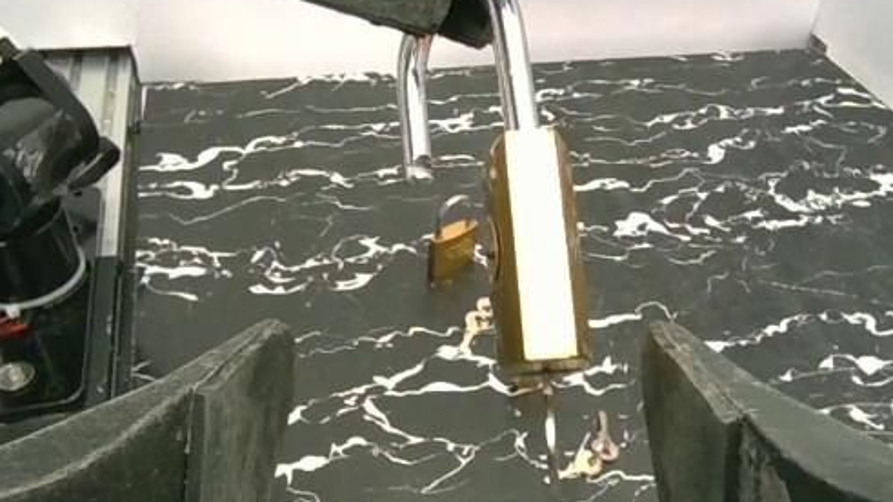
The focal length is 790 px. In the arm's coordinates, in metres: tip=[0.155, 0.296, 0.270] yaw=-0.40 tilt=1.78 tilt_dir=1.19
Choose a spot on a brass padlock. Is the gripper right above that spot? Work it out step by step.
Brass padlock: at (533, 210)
Spot straight below the gripper: (463, 337)
Offset right in the image ~ 0.009 m
Offset up in the image ~ -0.003 m
Image right, in the arm's axes = (cos(yaw), sin(yaw)) = (cos(-0.40), sin(-0.40)) = (0.921, -0.389)
Image up, in the arm's axes = (-sin(yaw), cos(yaw)) = (0.389, 0.921)
Move = offset right * image right + offset up * image up = 0.009 * (0.921, -0.389) + (-0.003) * (0.389, 0.921) = (0.007, -0.006) m
New position = tip + move = (0.155, 0.296) + (0.007, -0.006) = (0.162, 0.290) m
Length of the move = sqrt(0.007**2 + (-0.006)**2) = 0.009 m
Lined up (within 0.02 m)? 0.009 < 0.02, so yes
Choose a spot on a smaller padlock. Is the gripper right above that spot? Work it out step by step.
Smaller padlock: at (453, 244)
Spot straight below the gripper: (463, 337)
Offset right in the image ~ 0.003 m
Offset up in the image ~ 0.307 m
Image right, in the arm's axes = (cos(yaw), sin(yaw)) = (cos(-0.40), sin(-0.40)) = (0.921, -0.389)
Image up, in the arm's axes = (-sin(yaw), cos(yaw)) = (0.389, 0.921)
Move = offset right * image right + offset up * image up = 0.003 * (0.921, -0.389) + 0.307 * (0.389, 0.921) = (0.122, 0.282) m
New position = tip + move = (0.155, 0.296) + (0.122, 0.282) = (0.277, 0.578) m
Length of the move = sqrt(0.122**2 + 0.282**2) = 0.307 m
Lined up (within 0.02 m)? 0.307 >= 0.02, so no
